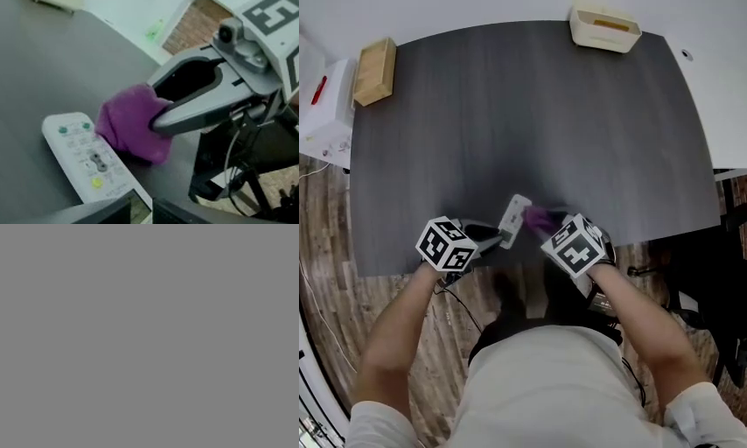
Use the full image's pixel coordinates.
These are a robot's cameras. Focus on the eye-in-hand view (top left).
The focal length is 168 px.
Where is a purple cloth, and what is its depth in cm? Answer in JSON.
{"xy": [136, 123], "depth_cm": 15.9}
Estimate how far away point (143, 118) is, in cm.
15.8
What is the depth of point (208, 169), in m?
0.829
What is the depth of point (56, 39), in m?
0.322
